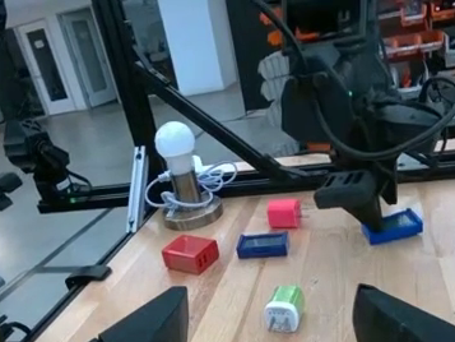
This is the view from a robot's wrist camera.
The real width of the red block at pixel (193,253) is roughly 6.7 centimetres.
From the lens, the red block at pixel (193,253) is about 49.9 centimetres away.
